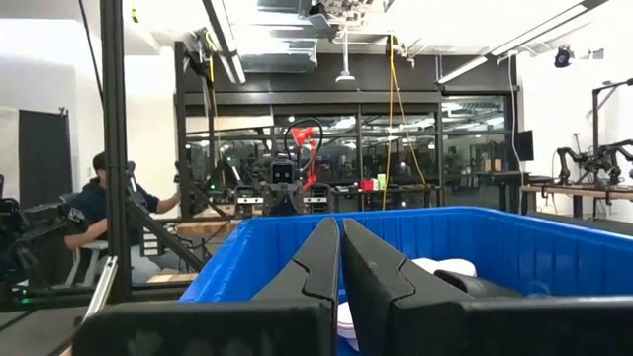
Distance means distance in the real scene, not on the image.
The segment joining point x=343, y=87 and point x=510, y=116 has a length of 295.0 cm.
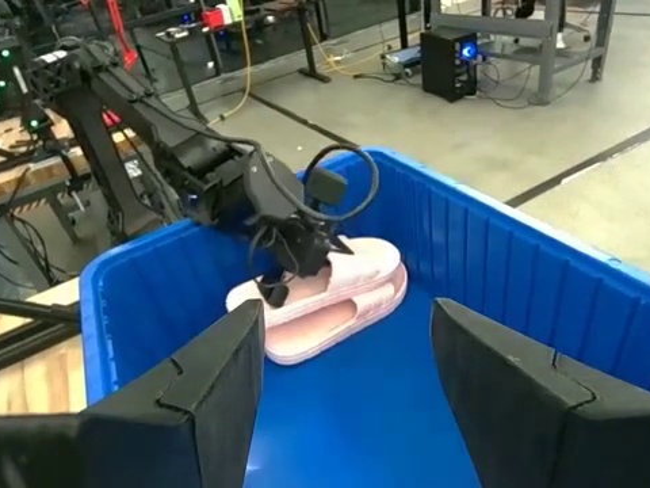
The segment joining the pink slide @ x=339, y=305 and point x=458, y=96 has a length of 378.9 cm.
